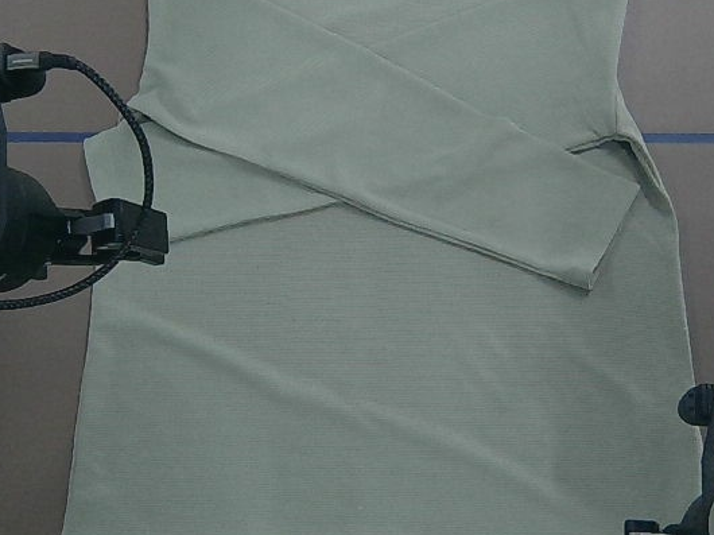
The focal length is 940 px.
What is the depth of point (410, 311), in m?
0.832
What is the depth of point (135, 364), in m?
0.818
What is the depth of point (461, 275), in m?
0.851
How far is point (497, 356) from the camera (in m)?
0.823
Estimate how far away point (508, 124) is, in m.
0.892
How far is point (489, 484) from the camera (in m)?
0.784
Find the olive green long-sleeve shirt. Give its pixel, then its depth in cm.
(390, 232), 86.5 cm
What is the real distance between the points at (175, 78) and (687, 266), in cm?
50.7
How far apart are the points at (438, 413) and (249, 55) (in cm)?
39.3
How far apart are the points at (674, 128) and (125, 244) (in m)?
0.562
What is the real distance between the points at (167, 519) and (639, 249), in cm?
47.4
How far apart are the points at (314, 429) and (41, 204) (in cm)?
34.2
